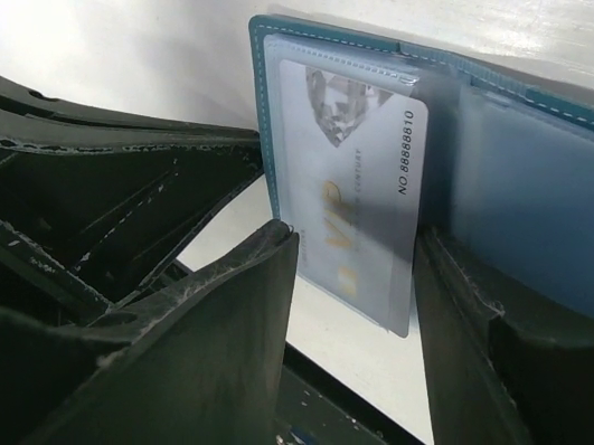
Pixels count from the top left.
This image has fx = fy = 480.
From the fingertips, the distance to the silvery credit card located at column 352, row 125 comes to 0.03 m.
